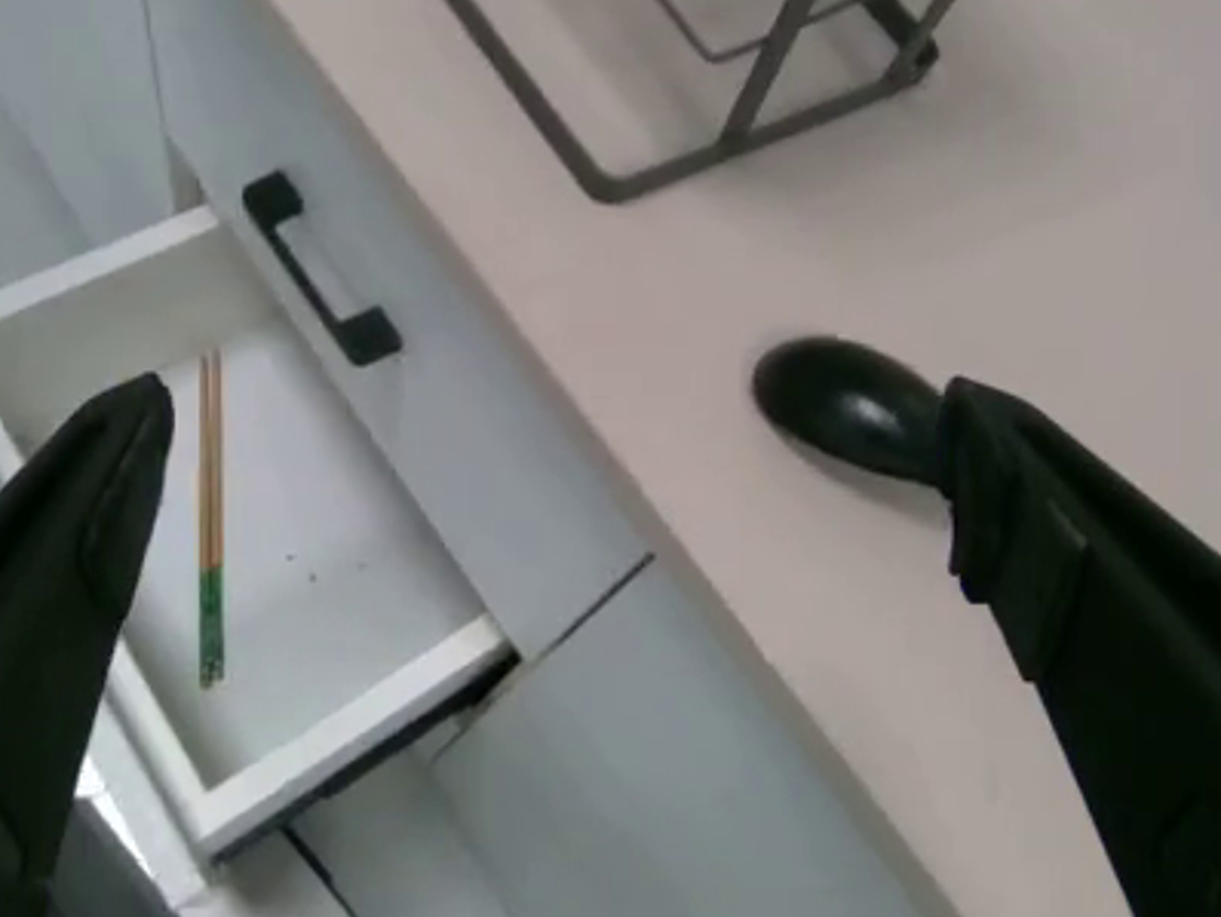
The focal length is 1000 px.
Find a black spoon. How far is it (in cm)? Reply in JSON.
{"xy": [839, 397], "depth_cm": 25.2}
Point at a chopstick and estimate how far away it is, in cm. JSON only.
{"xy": [210, 360], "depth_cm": 67.0}
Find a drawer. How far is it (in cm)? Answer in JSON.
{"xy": [498, 473], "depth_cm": 38.4}
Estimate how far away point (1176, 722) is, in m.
0.08
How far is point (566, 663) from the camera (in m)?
0.42
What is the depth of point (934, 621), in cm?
24.7
